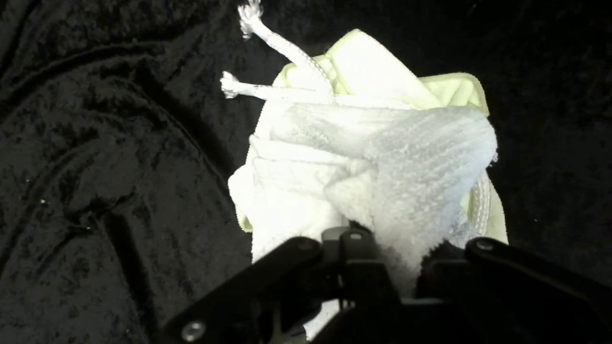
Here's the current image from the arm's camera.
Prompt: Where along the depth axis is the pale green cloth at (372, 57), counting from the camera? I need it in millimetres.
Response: It's roughly 298 millimetres from the lens.

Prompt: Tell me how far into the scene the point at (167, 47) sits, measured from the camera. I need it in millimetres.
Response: Around 365 millimetres.

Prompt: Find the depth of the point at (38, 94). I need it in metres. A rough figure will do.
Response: Approximately 0.40 metres.

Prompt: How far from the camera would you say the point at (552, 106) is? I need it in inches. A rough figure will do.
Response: It's about 12 inches away.

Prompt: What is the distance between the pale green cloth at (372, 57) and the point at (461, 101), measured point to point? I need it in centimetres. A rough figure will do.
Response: 8 centimetres

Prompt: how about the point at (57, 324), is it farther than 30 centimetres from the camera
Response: yes

